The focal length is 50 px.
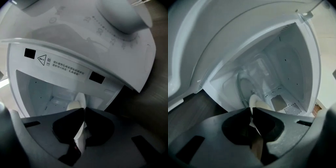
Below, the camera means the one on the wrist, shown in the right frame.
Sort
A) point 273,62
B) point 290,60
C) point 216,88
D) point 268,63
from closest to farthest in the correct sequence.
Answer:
1. point 216,88
2. point 290,60
3. point 273,62
4. point 268,63

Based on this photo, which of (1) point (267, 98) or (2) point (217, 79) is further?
(1) point (267, 98)

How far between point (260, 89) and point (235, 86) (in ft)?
0.86

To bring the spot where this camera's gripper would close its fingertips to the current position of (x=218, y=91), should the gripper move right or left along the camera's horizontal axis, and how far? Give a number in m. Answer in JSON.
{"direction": "left", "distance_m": 0.071}

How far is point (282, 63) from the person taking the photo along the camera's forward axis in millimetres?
204

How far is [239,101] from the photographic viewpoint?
0.411 feet

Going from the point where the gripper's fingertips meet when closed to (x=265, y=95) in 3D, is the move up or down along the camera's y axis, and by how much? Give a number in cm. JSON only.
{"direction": "down", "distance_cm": 4.2}

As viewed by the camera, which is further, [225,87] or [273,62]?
[273,62]

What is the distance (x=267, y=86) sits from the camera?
376 mm

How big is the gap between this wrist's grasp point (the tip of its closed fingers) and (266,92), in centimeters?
30.3

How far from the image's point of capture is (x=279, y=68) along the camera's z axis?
0.26 metres

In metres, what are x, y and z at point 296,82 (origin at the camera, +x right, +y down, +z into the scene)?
(0.194, -0.006, 0.176)

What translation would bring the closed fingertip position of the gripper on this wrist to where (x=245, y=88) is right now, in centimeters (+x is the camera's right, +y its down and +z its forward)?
(-3.1, -3.4, 8.1)

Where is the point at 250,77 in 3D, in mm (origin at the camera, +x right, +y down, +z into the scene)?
(-8, -48, 335)

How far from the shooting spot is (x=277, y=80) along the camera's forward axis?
0.35 meters

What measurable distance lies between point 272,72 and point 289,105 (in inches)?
9.15

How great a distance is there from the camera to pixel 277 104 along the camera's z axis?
0.26 m

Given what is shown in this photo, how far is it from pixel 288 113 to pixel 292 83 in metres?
0.15

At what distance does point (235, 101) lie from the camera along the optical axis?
11.3 centimetres

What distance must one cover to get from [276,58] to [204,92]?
0.31 meters

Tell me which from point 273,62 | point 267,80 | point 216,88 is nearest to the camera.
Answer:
point 216,88

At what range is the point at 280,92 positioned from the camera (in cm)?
31.8

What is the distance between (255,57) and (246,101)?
10.24 inches

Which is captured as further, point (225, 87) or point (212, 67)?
point (225, 87)

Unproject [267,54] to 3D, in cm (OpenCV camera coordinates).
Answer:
(9.1, -17.2, 26.3)

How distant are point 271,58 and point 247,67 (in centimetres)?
15.9

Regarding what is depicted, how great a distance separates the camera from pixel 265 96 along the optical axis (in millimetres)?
372
